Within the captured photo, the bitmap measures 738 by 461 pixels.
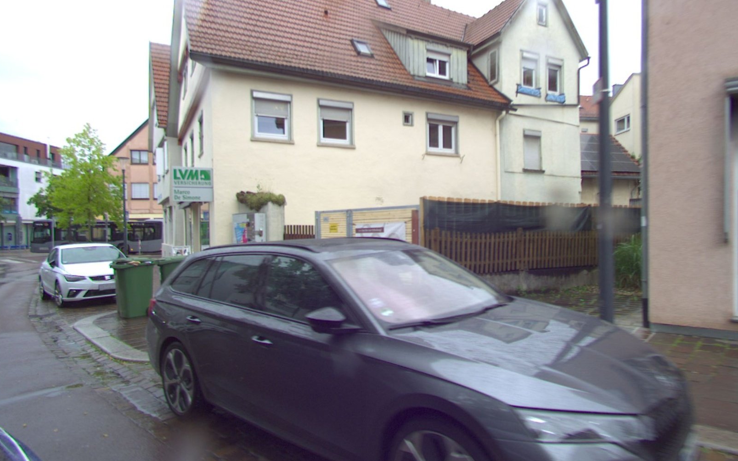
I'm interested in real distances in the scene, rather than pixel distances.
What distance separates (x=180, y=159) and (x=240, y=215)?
12.3 metres

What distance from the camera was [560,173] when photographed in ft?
56.8

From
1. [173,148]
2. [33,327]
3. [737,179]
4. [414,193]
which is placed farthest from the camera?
[173,148]

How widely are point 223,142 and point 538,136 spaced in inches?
440

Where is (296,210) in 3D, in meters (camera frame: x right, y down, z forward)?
(-2.01, -0.53, 12.91)

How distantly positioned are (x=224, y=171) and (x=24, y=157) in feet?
188

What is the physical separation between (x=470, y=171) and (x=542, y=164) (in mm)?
3414

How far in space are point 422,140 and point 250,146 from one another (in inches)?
213

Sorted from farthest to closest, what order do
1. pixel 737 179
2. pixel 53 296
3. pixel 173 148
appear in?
pixel 173 148 > pixel 53 296 > pixel 737 179

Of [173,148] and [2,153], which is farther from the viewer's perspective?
[2,153]

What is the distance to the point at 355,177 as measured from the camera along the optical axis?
1366cm

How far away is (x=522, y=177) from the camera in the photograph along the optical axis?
16.5 m

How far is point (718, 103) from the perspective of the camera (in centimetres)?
520

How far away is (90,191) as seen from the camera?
2185cm

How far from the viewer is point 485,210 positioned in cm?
929

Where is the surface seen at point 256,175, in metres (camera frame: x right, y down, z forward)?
(-2.98, -1.43, 12.45)

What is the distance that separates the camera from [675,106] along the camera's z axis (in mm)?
5497

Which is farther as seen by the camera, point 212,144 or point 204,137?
point 204,137

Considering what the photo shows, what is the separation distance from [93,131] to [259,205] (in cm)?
1481

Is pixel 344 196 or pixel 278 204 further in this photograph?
pixel 344 196

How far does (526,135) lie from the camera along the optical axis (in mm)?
16711

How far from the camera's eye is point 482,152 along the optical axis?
15687 millimetres

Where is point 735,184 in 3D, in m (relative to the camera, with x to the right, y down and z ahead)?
(4.20, -0.51, 5.05)
